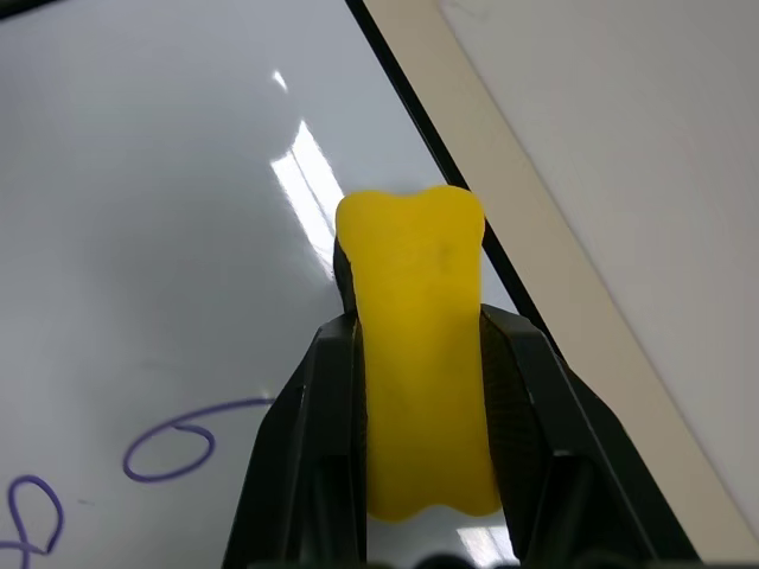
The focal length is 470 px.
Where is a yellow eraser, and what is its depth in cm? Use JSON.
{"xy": [419, 355], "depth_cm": 8.9}
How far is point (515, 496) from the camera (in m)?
0.072
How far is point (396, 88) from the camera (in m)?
0.125
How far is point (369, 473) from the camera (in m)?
0.082
